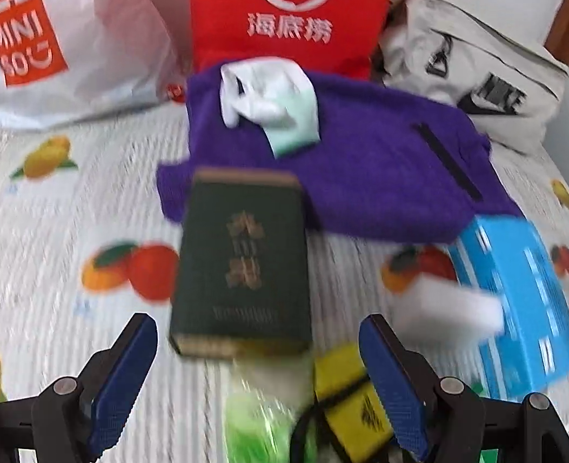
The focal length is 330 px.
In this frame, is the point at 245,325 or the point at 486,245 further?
the point at 486,245

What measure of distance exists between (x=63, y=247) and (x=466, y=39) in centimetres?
53.0

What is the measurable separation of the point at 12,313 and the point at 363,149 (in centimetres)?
38.2

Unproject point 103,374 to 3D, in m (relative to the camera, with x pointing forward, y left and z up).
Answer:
(0.071, 0.046, -0.037)

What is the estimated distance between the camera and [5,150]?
0.936ft

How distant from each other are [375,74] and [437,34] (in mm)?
127

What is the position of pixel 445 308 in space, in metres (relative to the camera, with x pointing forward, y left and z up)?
(0.207, -0.113, -0.053)

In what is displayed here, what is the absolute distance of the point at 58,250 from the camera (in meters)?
0.236

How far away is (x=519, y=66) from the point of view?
1.173 ft

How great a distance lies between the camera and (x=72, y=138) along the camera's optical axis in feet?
1.009

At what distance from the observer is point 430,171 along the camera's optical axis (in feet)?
1.160

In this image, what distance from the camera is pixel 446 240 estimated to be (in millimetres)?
292

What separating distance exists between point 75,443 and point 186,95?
334mm

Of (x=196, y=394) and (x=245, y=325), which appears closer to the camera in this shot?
(x=245, y=325)

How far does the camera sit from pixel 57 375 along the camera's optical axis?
0.182 meters

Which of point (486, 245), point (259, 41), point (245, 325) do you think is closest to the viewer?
point (245, 325)

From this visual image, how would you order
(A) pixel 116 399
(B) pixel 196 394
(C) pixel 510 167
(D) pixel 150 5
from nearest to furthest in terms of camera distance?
(A) pixel 116 399 → (B) pixel 196 394 → (D) pixel 150 5 → (C) pixel 510 167

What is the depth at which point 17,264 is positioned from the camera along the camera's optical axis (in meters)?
0.220

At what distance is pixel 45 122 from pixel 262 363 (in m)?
0.354

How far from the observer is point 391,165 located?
0.346m

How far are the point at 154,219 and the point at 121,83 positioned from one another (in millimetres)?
163

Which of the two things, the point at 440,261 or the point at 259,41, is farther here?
the point at 259,41

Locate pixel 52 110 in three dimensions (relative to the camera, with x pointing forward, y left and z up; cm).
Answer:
(28.4, 25.5, 13.6)
